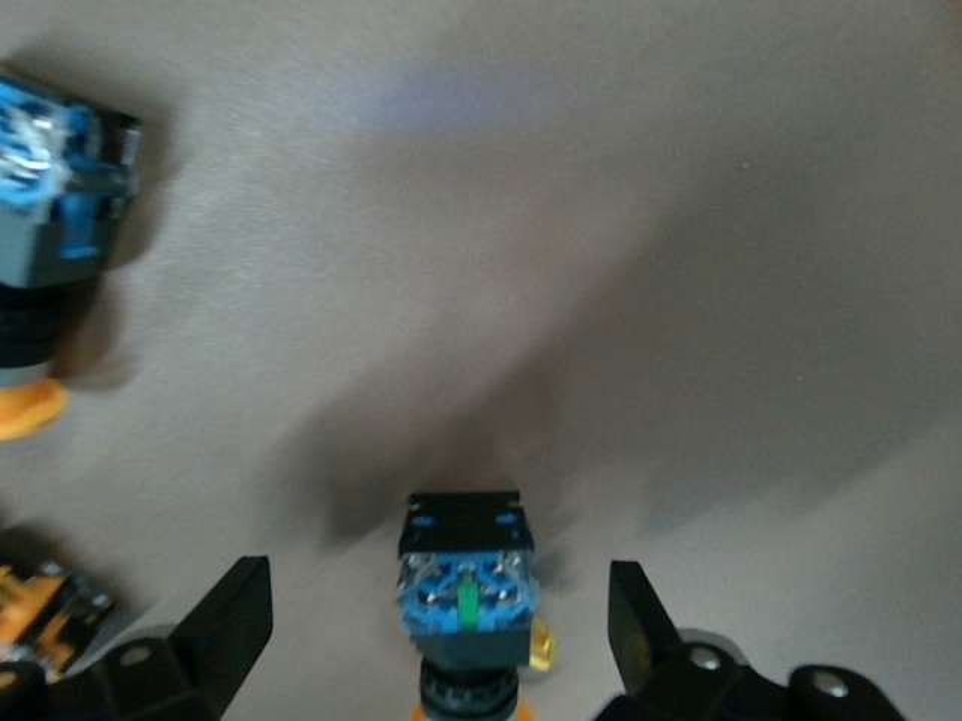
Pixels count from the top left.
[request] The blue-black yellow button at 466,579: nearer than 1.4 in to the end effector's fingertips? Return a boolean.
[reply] True
